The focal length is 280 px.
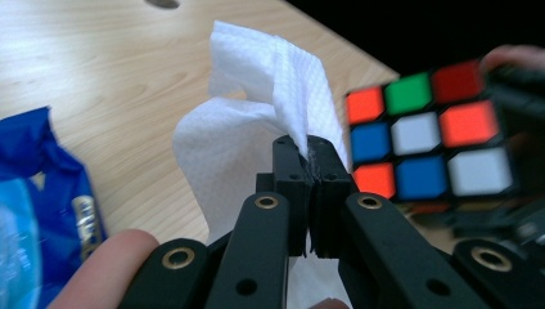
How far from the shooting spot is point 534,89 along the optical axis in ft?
0.517

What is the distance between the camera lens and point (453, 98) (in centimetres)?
14.2

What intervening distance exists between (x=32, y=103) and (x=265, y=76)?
220 millimetres

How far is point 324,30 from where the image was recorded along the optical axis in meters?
0.522

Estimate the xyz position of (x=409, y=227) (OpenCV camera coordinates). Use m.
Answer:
(0.031, 0.017, 0.063)

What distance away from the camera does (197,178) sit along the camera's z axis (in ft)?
0.492

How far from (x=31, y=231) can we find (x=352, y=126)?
0.176 meters

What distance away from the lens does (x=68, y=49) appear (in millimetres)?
284

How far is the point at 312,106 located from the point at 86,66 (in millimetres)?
257

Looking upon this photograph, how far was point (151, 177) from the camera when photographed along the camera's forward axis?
0.710ft

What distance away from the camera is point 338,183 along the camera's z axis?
80mm

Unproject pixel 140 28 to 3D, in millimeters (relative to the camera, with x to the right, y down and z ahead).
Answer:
(-165, -157, 347)

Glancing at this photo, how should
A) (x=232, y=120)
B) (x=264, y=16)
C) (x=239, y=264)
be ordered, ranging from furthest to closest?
(x=264, y=16), (x=232, y=120), (x=239, y=264)

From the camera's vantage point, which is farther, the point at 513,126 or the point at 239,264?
the point at 513,126

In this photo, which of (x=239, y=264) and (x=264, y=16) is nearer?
(x=239, y=264)

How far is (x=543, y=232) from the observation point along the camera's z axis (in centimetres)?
13.5

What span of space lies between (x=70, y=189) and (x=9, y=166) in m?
0.036
